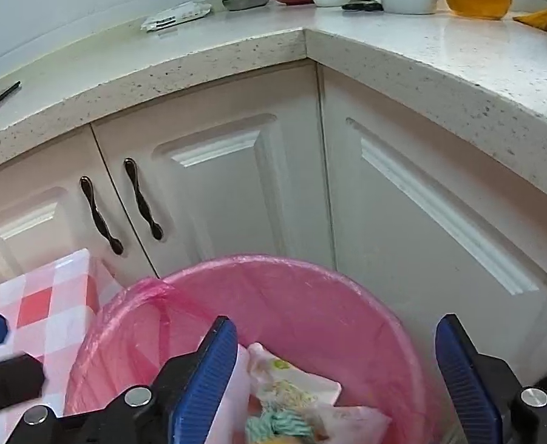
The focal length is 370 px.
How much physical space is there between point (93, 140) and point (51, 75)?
344mm

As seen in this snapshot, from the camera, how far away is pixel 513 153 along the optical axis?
162 mm

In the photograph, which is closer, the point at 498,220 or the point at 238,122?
the point at 498,220

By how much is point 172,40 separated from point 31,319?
1.422 feet

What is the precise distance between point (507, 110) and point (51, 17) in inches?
40.27

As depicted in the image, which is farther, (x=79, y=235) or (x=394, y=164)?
(x=79, y=235)

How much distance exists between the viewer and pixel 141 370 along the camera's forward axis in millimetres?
286

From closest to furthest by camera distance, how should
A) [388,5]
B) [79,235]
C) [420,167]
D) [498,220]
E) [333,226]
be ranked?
[498,220]
[420,167]
[388,5]
[79,235]
[333,226]

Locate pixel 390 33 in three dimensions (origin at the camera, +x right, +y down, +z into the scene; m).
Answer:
(0.103, -0.180, 0.308)

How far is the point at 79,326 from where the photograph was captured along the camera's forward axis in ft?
1.196

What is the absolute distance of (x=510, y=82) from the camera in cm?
17.5

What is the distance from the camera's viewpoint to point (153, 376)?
299 mm

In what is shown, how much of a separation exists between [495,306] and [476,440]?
0.746ft

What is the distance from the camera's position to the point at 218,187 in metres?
0.512

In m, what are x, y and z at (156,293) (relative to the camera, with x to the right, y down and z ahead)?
(-0.094, 0.055, 0.283)

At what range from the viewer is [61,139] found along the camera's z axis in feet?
1.317

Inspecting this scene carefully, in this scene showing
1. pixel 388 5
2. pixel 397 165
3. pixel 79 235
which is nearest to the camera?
pixel 397 165

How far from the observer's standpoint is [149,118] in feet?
1.406

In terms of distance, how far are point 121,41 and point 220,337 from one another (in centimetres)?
87.2

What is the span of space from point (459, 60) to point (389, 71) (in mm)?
55

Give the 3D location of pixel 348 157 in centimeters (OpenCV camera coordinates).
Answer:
(9.4, -8.3, 46.7)

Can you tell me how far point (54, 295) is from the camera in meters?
0.412

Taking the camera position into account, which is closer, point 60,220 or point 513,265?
point 513,265
